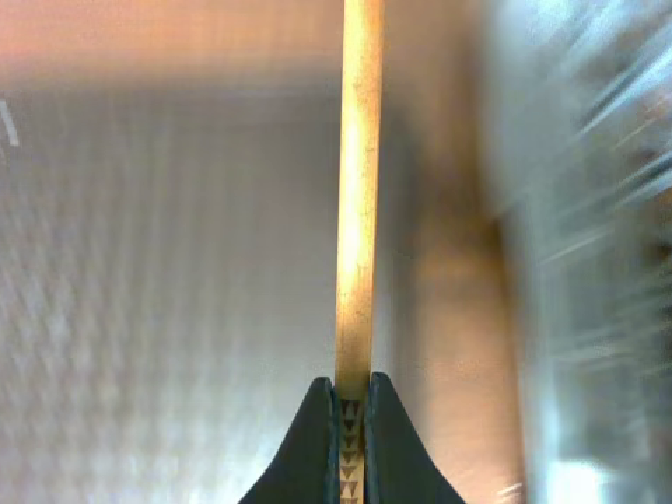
What's the depth of the surface at (x=206, y=172) in this frame?
A. 27.3 cm B. 7.9 cm C. 14.7 cm
A.
Between the surface at (x=522, y=255) and the wooden chopstick at (x=357, y=182), how far is it?
A. 19.0 cm B. 8.8 cm
A.
Depth of the surface at (x=216, y=242) from the viewer?
A. 154.9 cm B. 85.9 cm C. 26.4 cm D. 47.6 cm
C.
